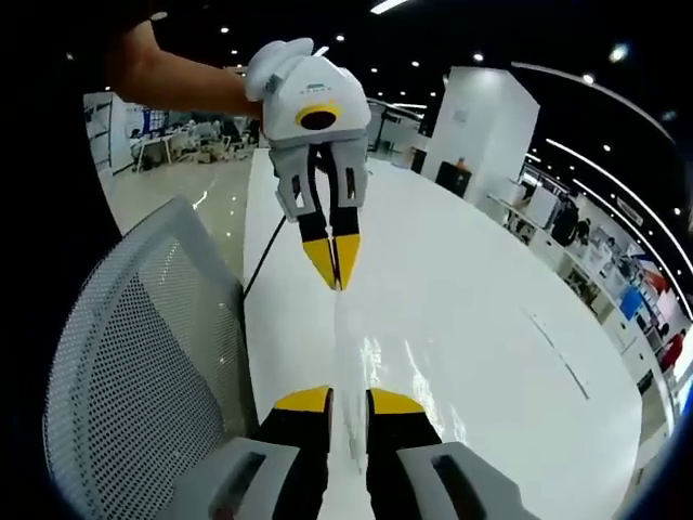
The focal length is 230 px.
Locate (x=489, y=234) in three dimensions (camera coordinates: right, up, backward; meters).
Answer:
(0.598, 0.182, -0.812)

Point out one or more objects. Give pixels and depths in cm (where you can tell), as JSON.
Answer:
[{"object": "table", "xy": [476, 325], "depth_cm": 35.9}, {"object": "black cable", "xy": [262, 260]}, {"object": "chair", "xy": [141, 358]}, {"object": "bag", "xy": [375, 358], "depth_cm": 27.5}]

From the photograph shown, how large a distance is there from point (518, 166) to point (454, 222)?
2.42m

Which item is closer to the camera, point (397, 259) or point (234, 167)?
point (397, 259)

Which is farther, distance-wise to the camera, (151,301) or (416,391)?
(416,391)

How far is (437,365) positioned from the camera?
281 mm

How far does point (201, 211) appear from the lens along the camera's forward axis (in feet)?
6.98

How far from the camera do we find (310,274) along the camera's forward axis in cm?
37.8

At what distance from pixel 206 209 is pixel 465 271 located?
2.65 meters

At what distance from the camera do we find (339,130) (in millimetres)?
140

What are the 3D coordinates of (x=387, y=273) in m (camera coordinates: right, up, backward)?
(0.075, 0.008, -0.425)

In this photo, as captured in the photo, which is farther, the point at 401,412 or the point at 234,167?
the point at 234,167

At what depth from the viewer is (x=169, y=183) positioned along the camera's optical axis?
8.801ft

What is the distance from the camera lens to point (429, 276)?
44.9 cm

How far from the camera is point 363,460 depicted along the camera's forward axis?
17.1 centimetres

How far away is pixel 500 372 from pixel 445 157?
2759 millimetres

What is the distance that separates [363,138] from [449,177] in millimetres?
2536

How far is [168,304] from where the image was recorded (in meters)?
0.18
